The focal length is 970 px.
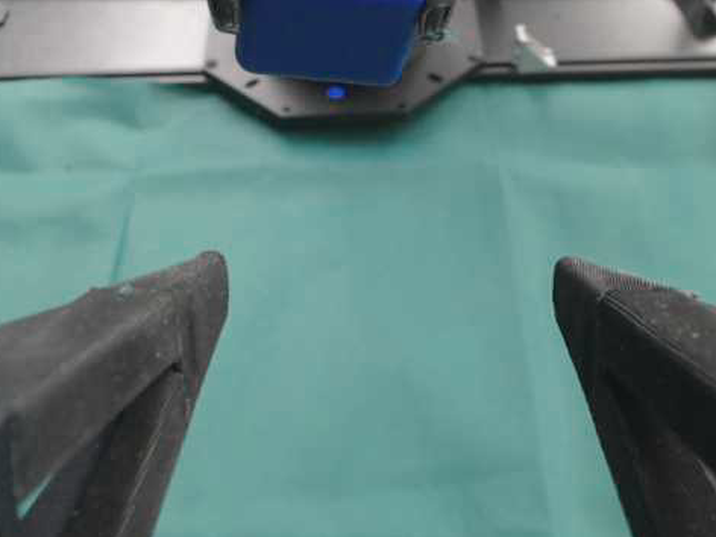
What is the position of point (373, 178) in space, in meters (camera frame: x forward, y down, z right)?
(0.627, -0.059, 0.010)

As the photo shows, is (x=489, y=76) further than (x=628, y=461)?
Yes

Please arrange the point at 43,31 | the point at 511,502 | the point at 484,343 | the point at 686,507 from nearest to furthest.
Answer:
the point at 686,507 < the point at 511,502 < the point at 484,343 < the point at 43,31

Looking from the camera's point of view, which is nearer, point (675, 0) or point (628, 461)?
point (628, 461)

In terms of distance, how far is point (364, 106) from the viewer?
2.121ft

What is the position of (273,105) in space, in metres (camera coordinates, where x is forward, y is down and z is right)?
(0.648, -0.110, -0.057)

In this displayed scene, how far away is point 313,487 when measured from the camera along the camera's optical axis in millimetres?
485

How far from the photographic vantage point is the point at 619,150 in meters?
0.64

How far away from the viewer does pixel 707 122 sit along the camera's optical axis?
2.147ft

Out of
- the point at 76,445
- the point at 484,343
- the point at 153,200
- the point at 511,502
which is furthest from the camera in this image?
the point at 153,200

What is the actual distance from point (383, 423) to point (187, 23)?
1.307 ft

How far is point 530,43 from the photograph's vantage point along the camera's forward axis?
67.0cm

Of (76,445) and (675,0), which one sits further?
(675,0)

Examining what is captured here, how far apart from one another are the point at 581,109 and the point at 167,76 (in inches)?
11.57

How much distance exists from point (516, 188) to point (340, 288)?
0.14 metres

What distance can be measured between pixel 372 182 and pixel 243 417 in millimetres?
188

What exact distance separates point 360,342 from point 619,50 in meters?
0.33

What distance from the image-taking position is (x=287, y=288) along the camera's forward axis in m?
0.57

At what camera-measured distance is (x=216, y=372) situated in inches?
20.96

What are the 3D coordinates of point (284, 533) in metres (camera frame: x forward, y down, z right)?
(0.470, 0.127, -0.035)

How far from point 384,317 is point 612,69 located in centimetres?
27.0

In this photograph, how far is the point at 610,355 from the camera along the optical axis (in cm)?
13.9

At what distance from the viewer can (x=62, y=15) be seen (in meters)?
0.77
